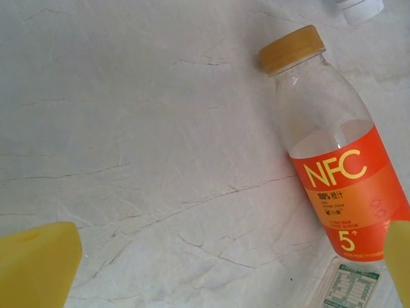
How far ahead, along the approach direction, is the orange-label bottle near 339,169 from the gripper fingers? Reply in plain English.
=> It's 8.2 cm.
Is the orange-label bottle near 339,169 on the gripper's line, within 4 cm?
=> no
